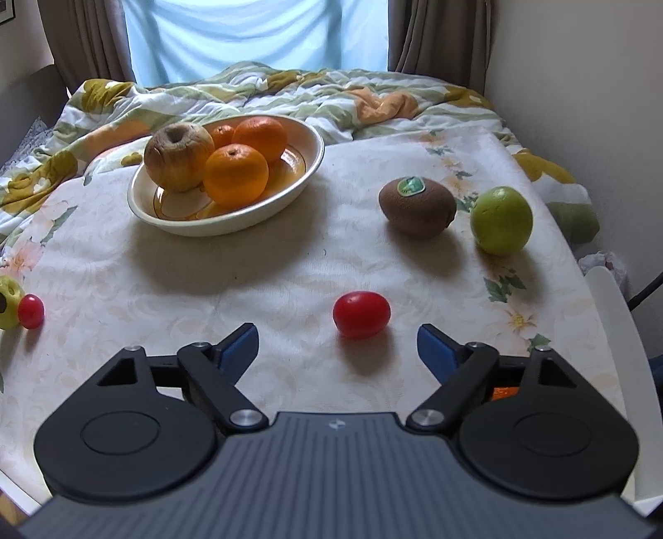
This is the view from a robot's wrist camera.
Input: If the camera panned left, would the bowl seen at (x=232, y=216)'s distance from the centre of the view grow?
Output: no
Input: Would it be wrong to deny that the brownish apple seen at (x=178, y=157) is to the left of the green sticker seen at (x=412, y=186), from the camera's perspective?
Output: yes
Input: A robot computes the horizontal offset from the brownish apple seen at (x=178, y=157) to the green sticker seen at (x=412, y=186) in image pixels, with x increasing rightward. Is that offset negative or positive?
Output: positive
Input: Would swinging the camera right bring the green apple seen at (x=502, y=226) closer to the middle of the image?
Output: yes
